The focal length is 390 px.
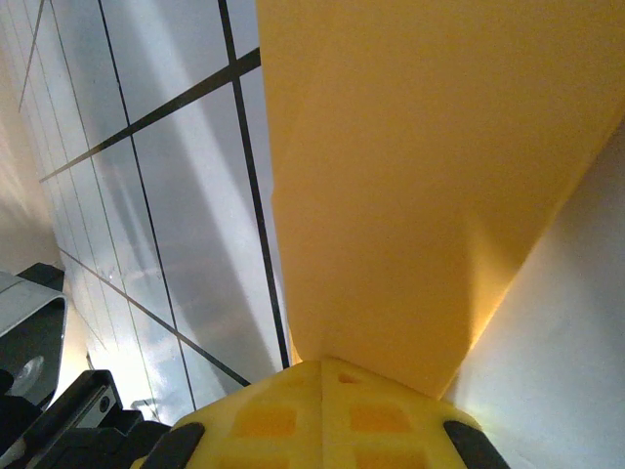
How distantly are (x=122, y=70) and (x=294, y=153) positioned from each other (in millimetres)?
124

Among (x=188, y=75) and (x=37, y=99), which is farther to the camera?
(x=37, y=99)

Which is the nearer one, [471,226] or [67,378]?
[471,226]

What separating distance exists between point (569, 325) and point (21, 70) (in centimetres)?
53.2

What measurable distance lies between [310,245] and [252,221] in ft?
0.095

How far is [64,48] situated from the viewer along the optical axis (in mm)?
233

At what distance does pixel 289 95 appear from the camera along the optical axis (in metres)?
0.076

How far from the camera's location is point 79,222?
0.356 m

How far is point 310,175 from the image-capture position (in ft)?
0.254

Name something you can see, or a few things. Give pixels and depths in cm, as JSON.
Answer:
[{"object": "paper", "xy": [430, 176], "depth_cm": 5.7}]

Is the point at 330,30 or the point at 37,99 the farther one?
the point at 37,99

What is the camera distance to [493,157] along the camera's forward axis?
50 millimetres

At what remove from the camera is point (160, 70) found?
0.131 meters

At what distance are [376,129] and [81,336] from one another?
2.502ft

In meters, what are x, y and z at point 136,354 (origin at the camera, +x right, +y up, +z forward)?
(-0.137, -0.090, 0.299)

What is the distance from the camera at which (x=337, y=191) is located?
0.073 meters

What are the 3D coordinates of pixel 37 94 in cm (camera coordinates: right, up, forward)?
(-26.5, 13.9, 36.9)

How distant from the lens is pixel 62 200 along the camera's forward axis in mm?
417
